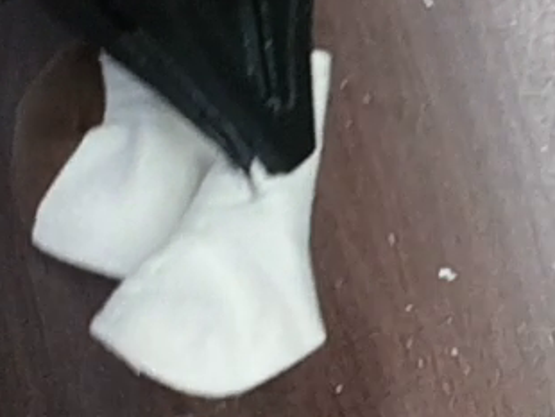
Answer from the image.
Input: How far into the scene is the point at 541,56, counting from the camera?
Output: The depth is 171 mm.
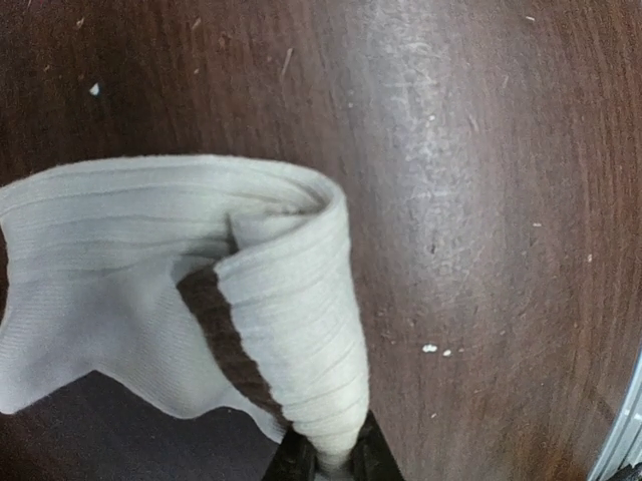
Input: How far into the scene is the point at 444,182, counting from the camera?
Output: The depth is 86 mm.
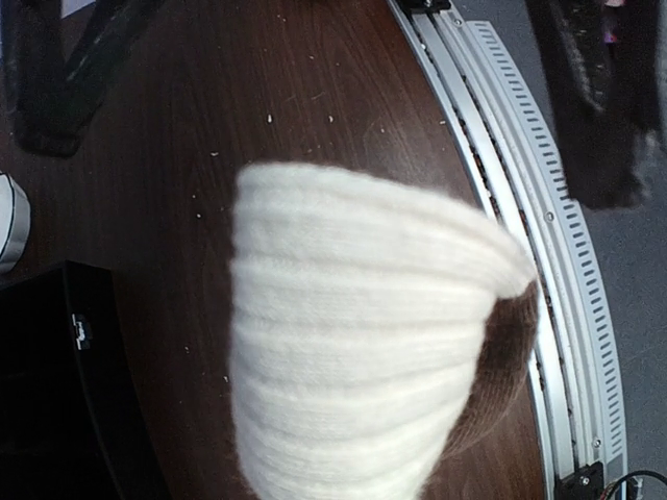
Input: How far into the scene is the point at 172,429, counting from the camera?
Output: The depth is 295 mm.
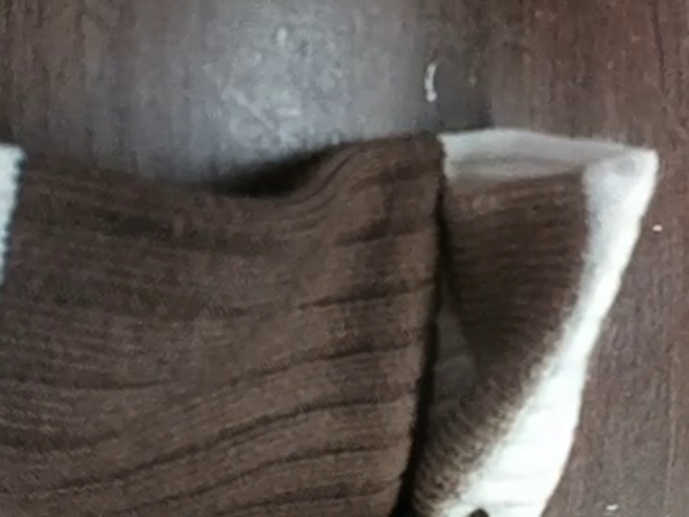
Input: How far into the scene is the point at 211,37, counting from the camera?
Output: The depth is 72 mm.
